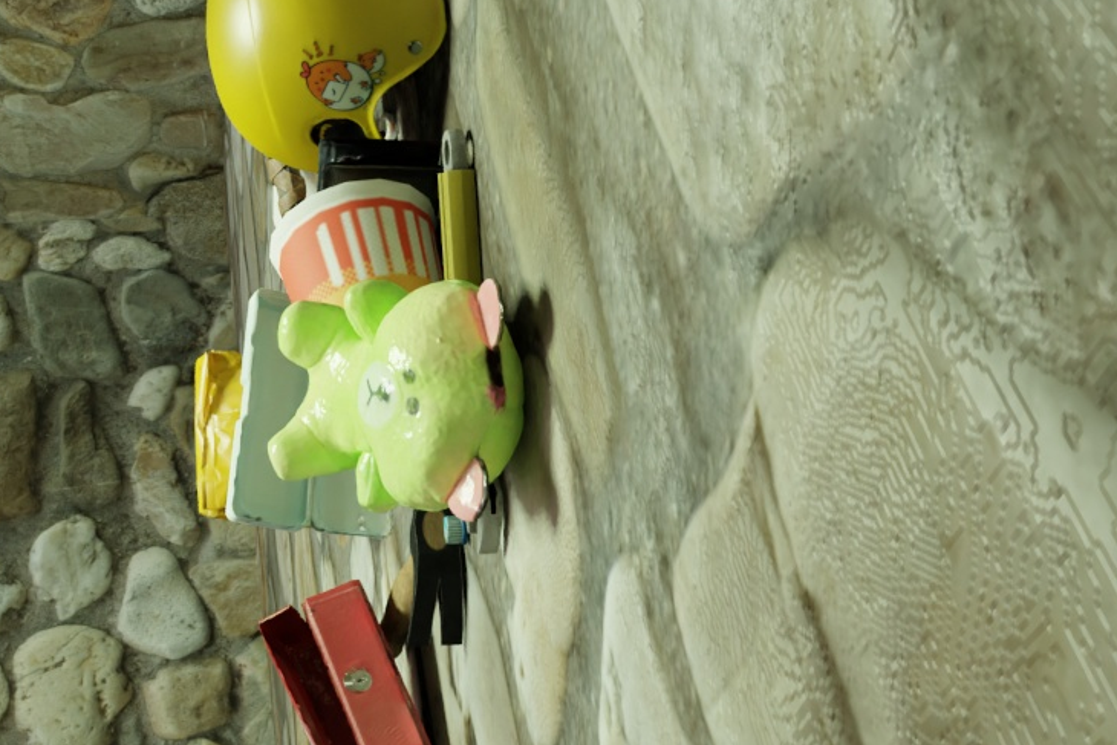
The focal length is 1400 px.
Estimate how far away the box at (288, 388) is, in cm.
114.0
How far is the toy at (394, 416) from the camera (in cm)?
84.3
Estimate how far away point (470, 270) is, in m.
0.90
